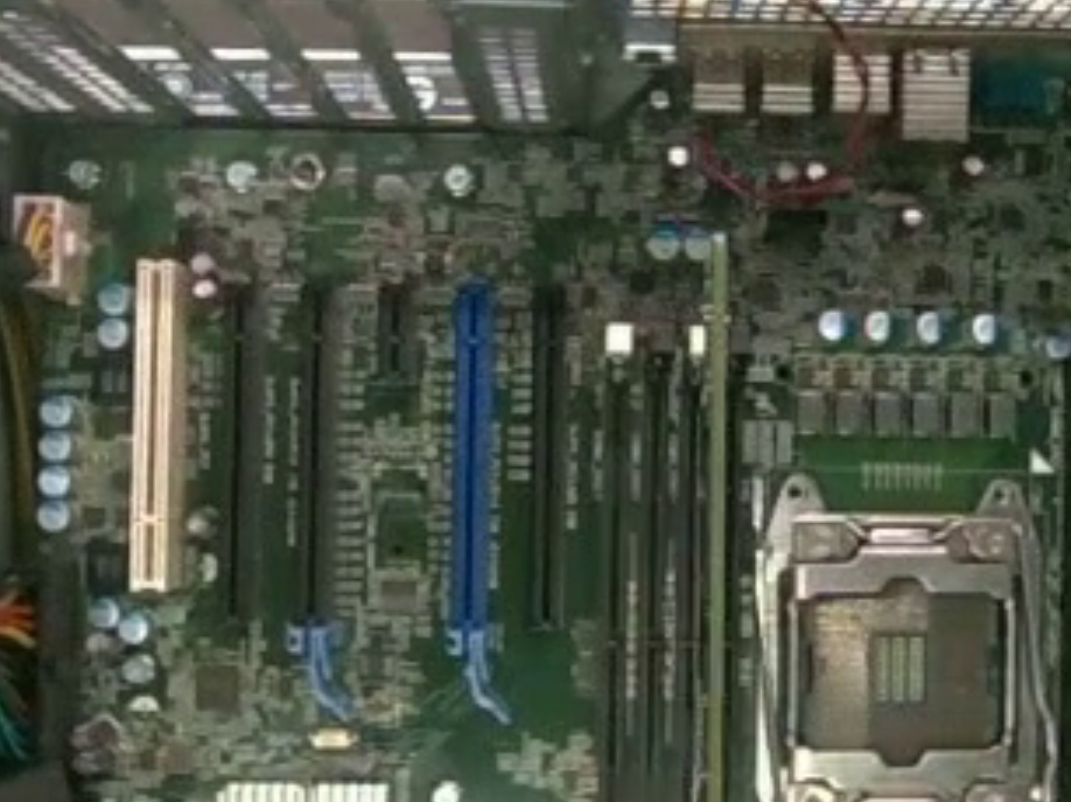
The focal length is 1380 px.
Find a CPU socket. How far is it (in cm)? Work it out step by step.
Position in the image: (901, 712)
Opposite edges: (764, 668), (1041, 668)
Apparent size = 1041 - 764 = 277 px
Real size ~ 7.5 cm
Depth = focal length * real size / apparent size = 1380 * 7.5 / 277 = 37.4 cm
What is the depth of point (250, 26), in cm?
28.8
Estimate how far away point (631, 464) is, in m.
0.37
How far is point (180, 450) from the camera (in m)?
0.36
